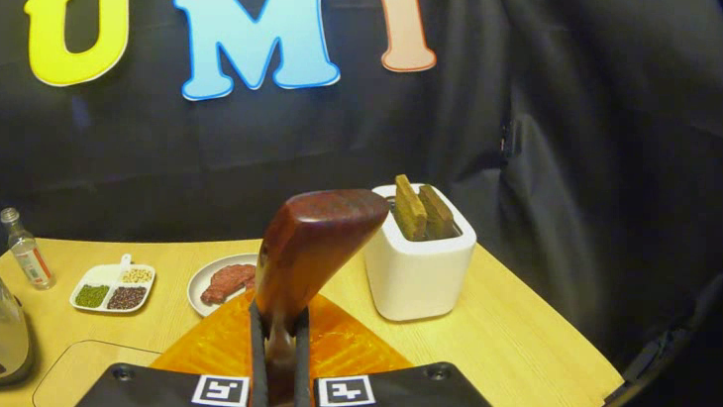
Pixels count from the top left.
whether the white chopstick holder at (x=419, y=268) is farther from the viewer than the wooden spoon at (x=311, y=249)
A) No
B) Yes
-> B
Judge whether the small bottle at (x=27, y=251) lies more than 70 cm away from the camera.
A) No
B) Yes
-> A
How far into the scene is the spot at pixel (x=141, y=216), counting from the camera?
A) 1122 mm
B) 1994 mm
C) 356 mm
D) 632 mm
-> D
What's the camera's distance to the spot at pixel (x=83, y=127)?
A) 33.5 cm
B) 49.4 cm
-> B
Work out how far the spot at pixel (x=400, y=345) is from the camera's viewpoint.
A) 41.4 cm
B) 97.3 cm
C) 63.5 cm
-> A
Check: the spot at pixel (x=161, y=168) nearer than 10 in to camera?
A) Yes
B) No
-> B
